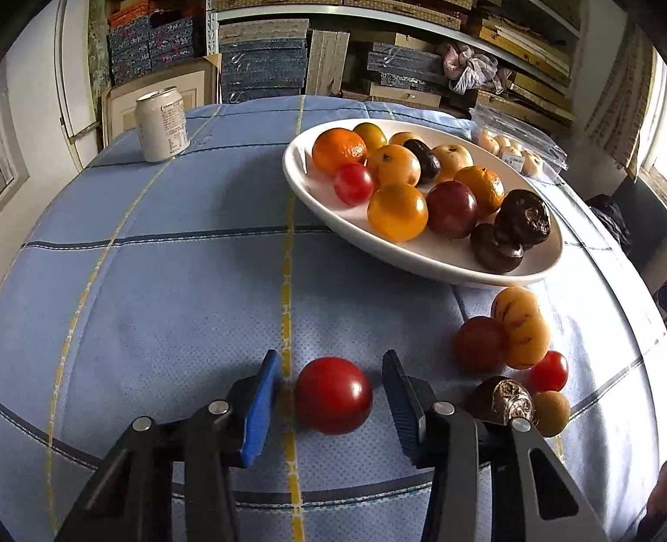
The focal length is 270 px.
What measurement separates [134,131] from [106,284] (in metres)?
0.396

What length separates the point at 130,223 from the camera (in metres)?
0.186

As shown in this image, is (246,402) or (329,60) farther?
(329,60)

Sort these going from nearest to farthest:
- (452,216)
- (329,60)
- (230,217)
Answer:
(452,216) → (230,217) → (329,60)

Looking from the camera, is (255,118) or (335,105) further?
(335,105)

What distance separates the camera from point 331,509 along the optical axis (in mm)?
81

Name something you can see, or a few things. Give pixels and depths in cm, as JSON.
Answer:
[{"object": "can", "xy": [162, 123], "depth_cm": 23.1}, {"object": "glossy round red tomato", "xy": [334, 395], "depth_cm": 9.1}]

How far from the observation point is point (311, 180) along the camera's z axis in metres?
0.209

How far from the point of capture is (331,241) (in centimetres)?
18.4

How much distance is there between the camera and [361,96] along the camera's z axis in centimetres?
106.1

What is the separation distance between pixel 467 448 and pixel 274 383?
8.9cm

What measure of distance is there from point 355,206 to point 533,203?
133mm

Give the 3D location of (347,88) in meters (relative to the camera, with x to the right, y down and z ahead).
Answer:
(0.069, -0.898, 1.102)

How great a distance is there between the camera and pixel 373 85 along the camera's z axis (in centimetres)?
100.8

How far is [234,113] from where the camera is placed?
15.28 inches

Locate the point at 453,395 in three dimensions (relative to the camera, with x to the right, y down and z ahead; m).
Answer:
(0.063, 0.064, 0.118)

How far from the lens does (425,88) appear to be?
1.010 m

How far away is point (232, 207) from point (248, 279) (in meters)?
0.080
